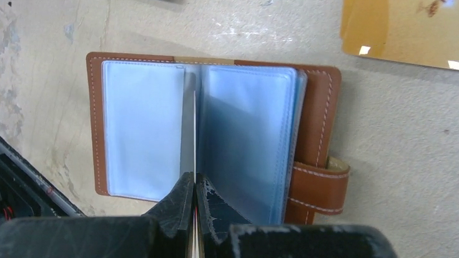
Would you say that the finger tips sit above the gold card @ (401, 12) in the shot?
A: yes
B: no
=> B
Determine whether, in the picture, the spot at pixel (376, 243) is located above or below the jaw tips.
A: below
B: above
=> A
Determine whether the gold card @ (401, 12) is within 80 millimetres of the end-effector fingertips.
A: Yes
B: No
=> B
